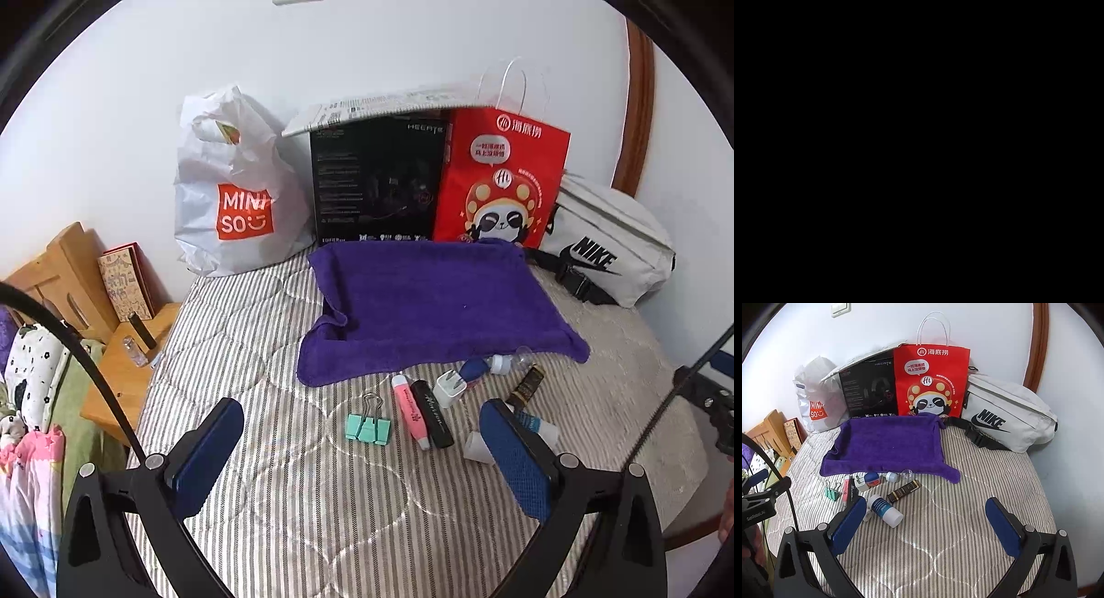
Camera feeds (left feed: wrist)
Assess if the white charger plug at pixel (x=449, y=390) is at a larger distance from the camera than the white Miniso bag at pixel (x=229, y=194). no
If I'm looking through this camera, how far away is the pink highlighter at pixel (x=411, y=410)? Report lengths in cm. 27.6
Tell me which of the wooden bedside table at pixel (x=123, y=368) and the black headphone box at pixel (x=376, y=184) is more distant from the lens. wooden bedside table
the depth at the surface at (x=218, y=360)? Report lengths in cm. 32.9
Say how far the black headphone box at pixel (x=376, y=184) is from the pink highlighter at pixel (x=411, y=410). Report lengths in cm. 33.9
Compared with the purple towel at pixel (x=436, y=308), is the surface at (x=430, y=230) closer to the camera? no
